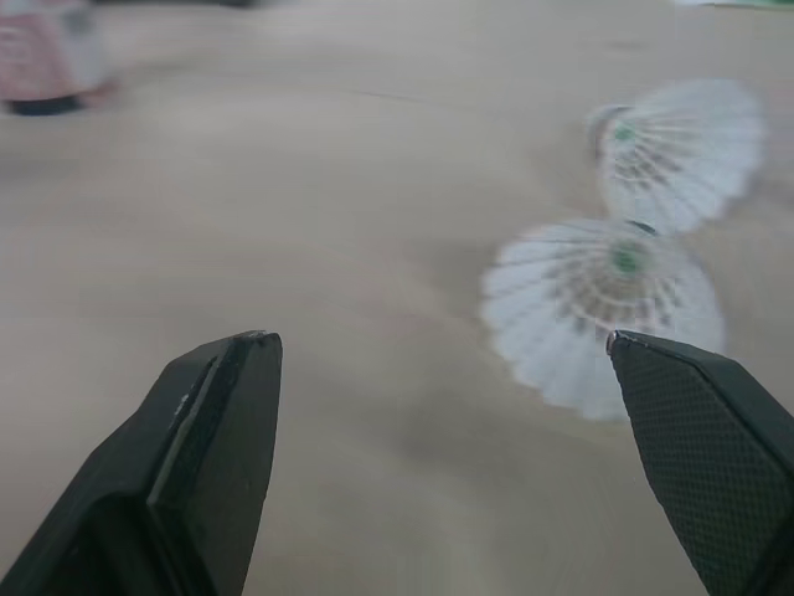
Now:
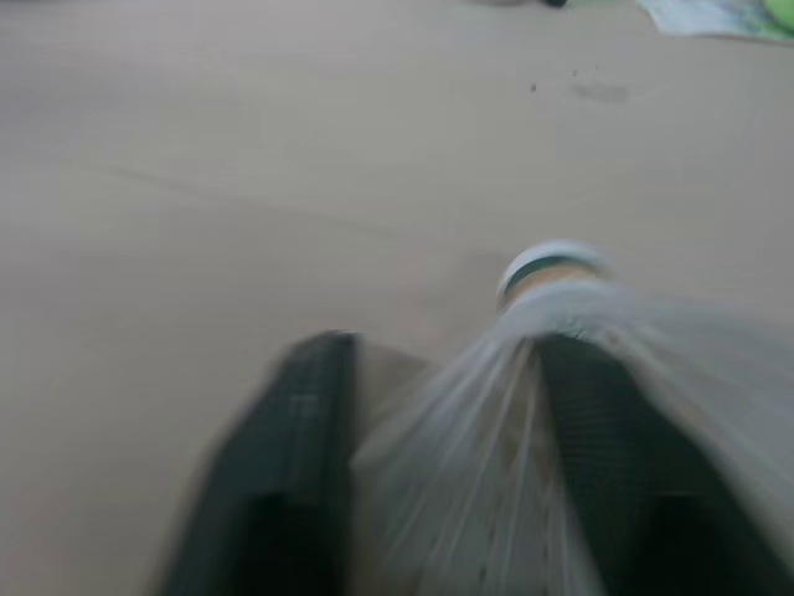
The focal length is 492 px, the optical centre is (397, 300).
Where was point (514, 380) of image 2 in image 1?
[591, 158]
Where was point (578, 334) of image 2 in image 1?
[620, 141]
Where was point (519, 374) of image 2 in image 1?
[594, 156]
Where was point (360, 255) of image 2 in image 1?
[508, 124]
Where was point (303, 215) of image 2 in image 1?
[473, 110]
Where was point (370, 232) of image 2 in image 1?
[510, 116]
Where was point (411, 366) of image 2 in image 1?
[545, 157]
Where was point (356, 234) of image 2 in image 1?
[504, 116]
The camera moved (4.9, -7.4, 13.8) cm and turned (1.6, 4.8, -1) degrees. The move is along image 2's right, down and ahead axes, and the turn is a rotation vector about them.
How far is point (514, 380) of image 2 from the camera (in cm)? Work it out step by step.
Match in image 1: (591, 158)
Lens distortion: small
Without the rotation = (591, 158) rotated by (-1.6, -4.8, 1) degrees = (546, 180)
Shift in y = 180 - 380 = -200 px
Pixels from centre = 180 - 300 = -120 px
Depth = (focal length · move down - pixels from centre · move ahead) / shift = (492 · (-7.4) - (-120) · 13.8) / (-200) = (-3640.8 - (-1656)) / (-200) = -1984.8 / (-200) = 9.9 cm
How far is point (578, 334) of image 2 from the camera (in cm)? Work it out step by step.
Match in image 1: (620, 141)
Lens distortion: small
Without the rotation = (620, 141) rotated by (-1.6, -4.8, 1) degrees = (573, 164)
Shift in y = 164 - 334 = -170 px
Pixels from centre = 164 - 300 = -136 px
Depth = (focal length · move down - pixels from centre · move ahead) / shift = (492 · (-7.4) - (-136) · 13.8) / (-170) = (-3640.8 - (-1876.8)) / (-170) = -1764 / (-170) = 10.4 cm
